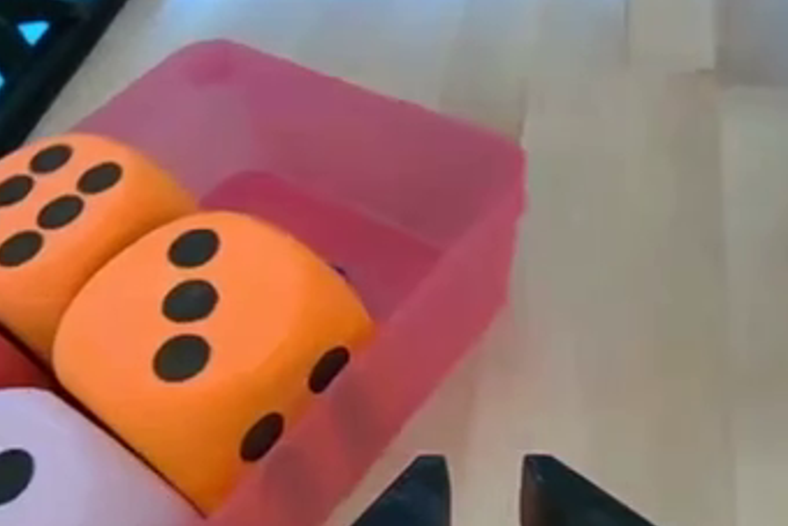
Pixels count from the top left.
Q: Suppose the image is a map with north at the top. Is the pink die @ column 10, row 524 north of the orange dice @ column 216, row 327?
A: no
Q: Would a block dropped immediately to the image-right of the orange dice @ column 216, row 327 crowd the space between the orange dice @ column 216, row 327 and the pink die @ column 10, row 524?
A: no
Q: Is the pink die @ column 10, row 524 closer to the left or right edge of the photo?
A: left
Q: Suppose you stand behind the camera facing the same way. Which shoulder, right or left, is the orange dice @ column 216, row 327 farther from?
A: right
